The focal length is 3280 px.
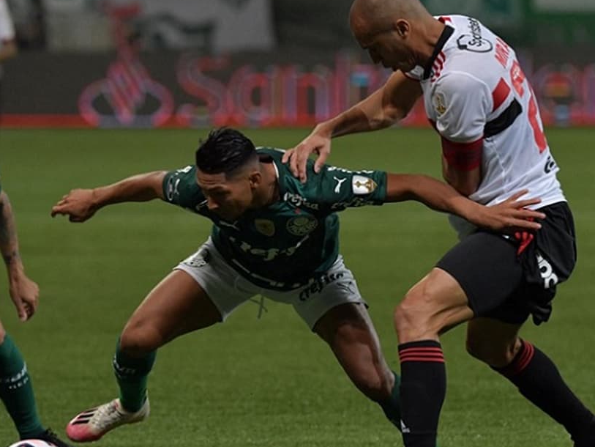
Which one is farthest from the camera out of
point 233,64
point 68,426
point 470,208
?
point 233,64

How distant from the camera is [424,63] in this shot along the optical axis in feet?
39.9

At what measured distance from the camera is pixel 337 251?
13561 mm

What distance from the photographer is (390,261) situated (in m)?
27.9

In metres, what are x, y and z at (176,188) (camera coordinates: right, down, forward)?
(-0.47, -0.13, 12.57)

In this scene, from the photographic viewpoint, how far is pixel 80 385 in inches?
697

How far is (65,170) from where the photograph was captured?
42.4 metres

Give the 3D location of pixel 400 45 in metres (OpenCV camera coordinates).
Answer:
(0.38, -0.65, 12.03)

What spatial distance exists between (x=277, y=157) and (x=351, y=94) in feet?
148

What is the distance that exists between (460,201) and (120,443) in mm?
3487

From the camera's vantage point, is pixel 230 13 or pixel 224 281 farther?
pixel 230 13

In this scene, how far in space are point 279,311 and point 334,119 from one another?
393 inches

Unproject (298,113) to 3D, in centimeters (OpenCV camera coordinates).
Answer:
(3, -195, 5810)

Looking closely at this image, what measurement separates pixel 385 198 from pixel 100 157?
3352cm

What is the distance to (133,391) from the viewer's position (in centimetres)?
1399

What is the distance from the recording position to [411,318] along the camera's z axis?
38.5 ft

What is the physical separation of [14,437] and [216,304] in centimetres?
190

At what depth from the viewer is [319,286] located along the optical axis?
13.3 metres

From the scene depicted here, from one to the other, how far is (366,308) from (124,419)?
1374 millimetres

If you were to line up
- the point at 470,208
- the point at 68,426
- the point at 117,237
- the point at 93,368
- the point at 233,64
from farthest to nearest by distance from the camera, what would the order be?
the point at 233,64
the point at 117,237
the point at 93,368
the point at 68,426
the point at 470,208

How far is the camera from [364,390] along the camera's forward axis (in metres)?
13.4

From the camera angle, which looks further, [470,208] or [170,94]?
[170,94]
